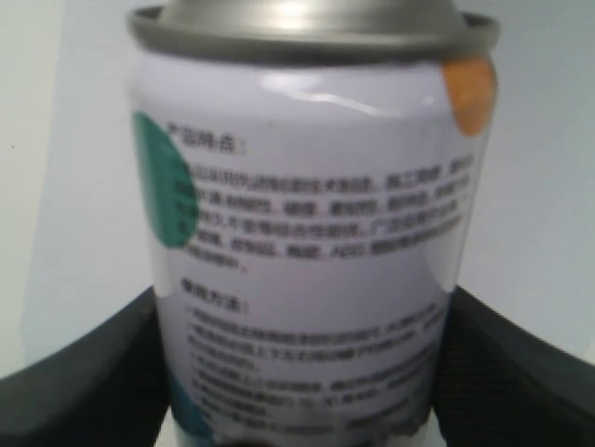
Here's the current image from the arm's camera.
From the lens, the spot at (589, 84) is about 14.6 centimetres away.
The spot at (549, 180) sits 15.4 centimetres from the camera.
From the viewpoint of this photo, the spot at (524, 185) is 15.6 centimetres away.
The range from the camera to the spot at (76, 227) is 19.8 centimetres.
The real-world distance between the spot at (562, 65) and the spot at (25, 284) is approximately 23.1 centimetres.
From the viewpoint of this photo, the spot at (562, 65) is 14.7 centimetres away.
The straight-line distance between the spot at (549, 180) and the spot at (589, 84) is 3.2 centimetres.
